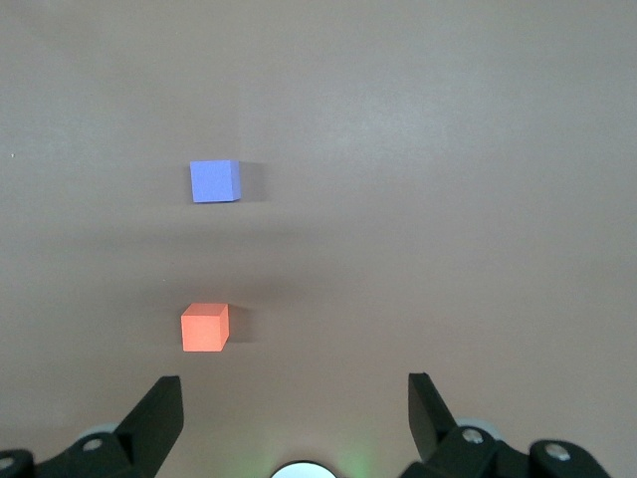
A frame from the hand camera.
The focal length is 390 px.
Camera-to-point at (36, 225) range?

About 64.3cm

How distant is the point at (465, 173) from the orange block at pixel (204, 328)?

About 48.7cm

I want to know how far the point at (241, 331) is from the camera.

About 67.8cm

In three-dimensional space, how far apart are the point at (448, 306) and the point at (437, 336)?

About 5.8cm

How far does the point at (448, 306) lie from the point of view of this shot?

About 66.6cm

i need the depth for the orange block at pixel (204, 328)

About 61.2cm

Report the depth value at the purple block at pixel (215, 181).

About 56.9cm

